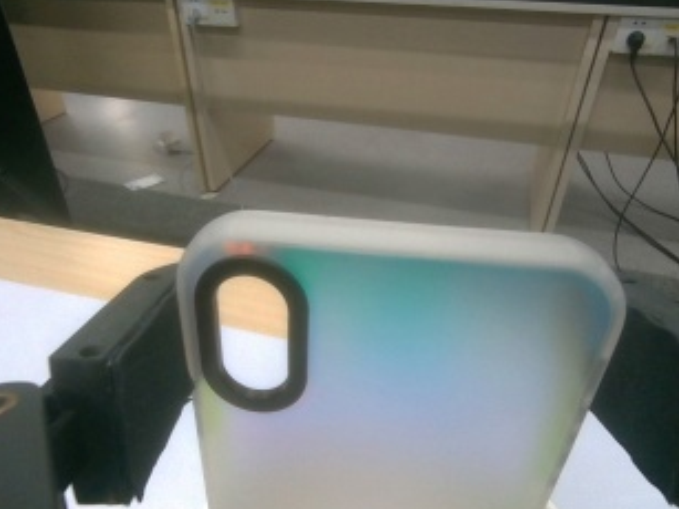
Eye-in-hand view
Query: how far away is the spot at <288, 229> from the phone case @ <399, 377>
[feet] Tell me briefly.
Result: Looks like 0.1 ft.
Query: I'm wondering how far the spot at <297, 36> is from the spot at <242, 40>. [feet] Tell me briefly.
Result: Somewhere around 0.6 ft.
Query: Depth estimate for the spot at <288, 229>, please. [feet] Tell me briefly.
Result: 0.2 ft.
